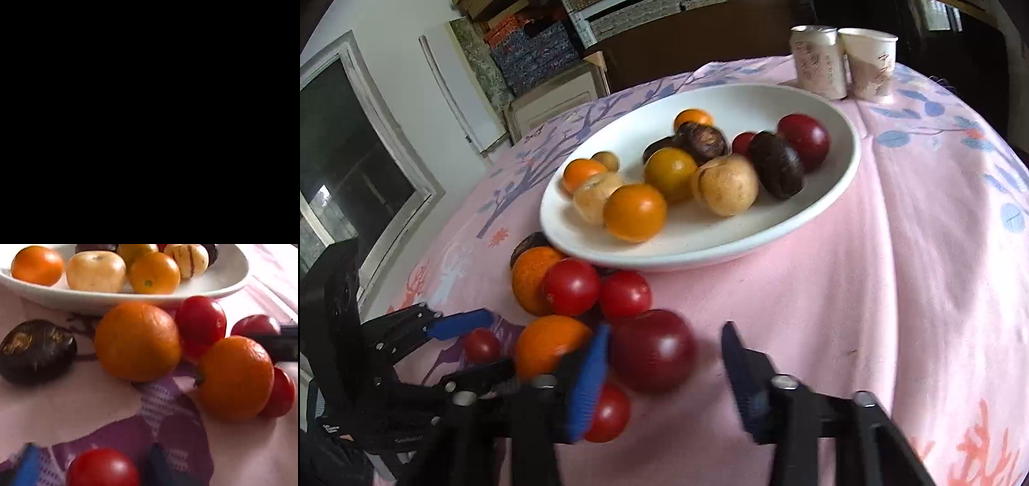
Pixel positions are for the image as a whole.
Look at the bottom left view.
<question>Looking at this photo, what's the depth of the dark fruit at (34, 358)? (Unit: millimeters)</question>
<answer>Roughly 131 millimeters.</answer>
<question>Which has the larger depth value, the spot at (132, 287) or the white plate at (224, 273)?</question>
<answer>The white plate at (224, 273).</answer>
<question>Depth comparison between the spot at (94, 475) and the spot at (205, 364): which is farther?</question>
<answer>The spot at (205, 364).</answer>
<question>How far is the spot at (8, 357) from where the picture was taken? (Unit: millimeters)</question>
<answer>Roughly 128 millimeters.</answer>
<question>If you measured from the camera, would the spot at (30, 296) or the spot at (241, 472) be closer?</question>
<answer>The spot at (241, 472).</answer>
<question>what is distance of the spot at (26, 268) to the camera
(Unit: millimeters)</question>
<answer>Roughly 163 millimeters.</answer>
<question>Tell me how far it is between the dark fruit at (34, 358) and the white plate at (224, 273). (Unit: millimeters)</question>
<answer>Roughly 195 millimeters.</answer>
<question>How far is the spot at (94, 475) from the spot at (8, 357)? (Unit: millimeters)</question>
<answer>Roughly 81 millimeters.</answer>
